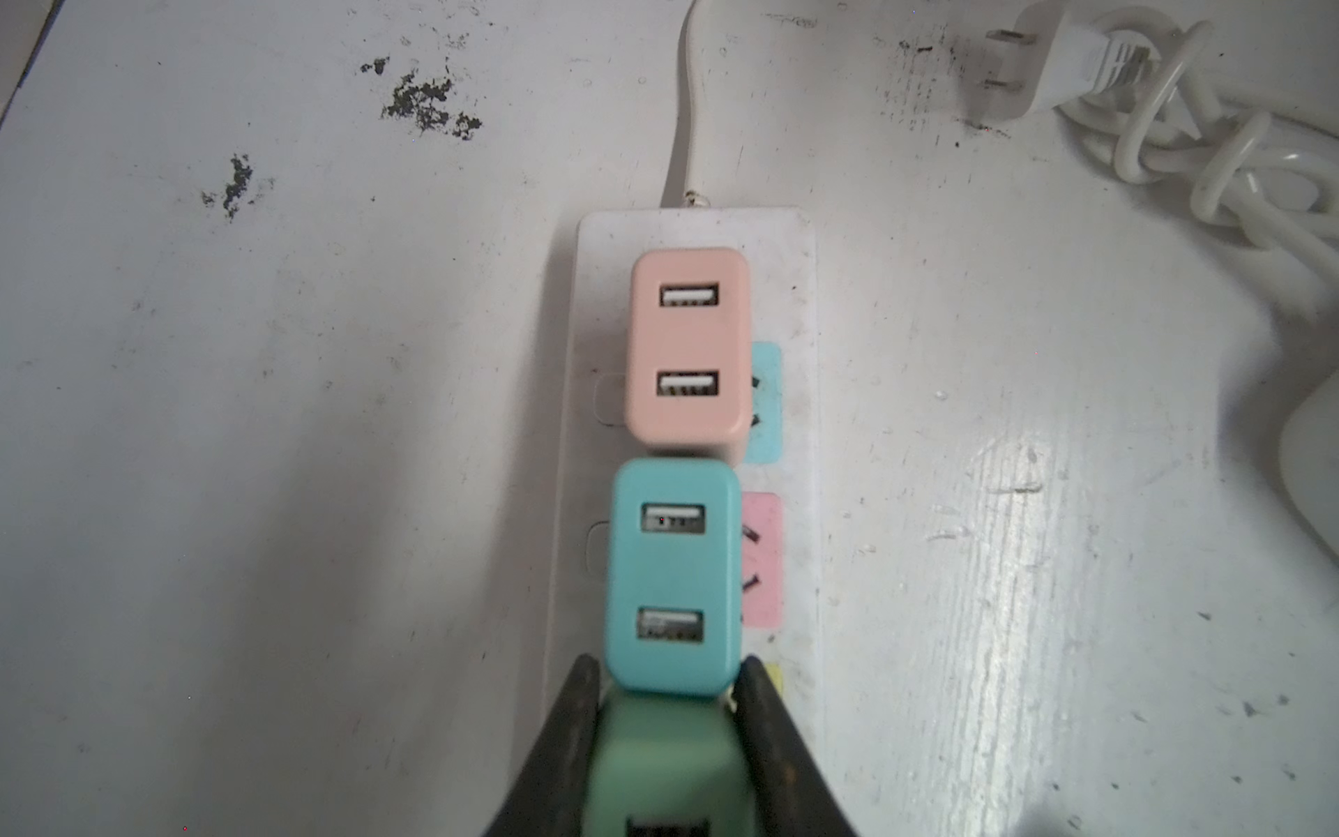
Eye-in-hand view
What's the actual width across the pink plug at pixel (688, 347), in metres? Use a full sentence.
To fit around the pink plug at pixel (688, 347), the fingers should spread 0.026 metres.
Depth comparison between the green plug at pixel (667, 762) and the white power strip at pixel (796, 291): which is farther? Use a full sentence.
Looking at the green plug at pixel (667, 762) and the white power strip at pixel (796, 291), the one further back is the white power strip.
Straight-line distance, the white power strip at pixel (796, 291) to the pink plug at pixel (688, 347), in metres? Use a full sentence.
The white power strip at pixel (796, 291) and the pink plug at pixel (688, 347) sit about 0.063 metres from each other.
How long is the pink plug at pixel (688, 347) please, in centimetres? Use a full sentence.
The overall length of the pink plug at pixel (688, 347) works out to 4.1 centimetres.
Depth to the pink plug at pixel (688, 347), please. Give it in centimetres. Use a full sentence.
Relative to the camera, the pink plug at pixel (688, 347) sits at a depth of 9.6 centimetres.
